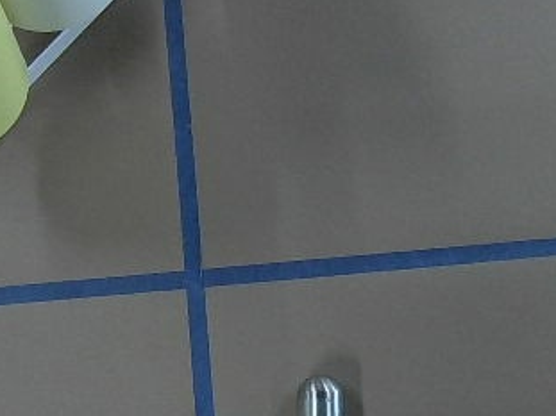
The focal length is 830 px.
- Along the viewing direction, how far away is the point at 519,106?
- 46.0 cm
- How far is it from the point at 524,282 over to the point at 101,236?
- 22.8 cm
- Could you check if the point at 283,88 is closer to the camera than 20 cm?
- no
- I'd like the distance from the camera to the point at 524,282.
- 44.1 cm
